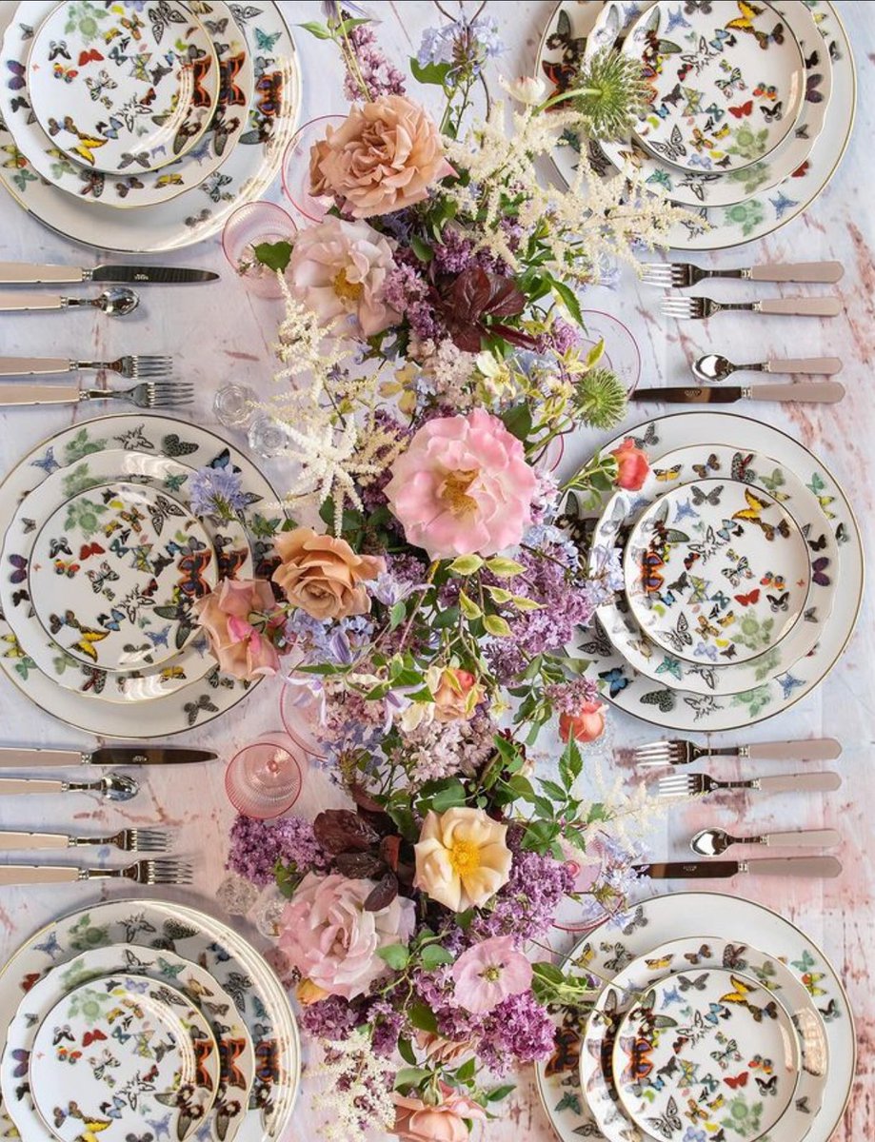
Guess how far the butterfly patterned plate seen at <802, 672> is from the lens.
165cm
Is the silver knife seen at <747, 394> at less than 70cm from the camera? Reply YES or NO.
NO
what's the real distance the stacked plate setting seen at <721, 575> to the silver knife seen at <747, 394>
20cm
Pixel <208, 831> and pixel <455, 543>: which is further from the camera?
Pixel <208, 831>
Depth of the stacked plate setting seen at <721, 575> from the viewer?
164cm
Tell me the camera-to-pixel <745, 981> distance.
163cm
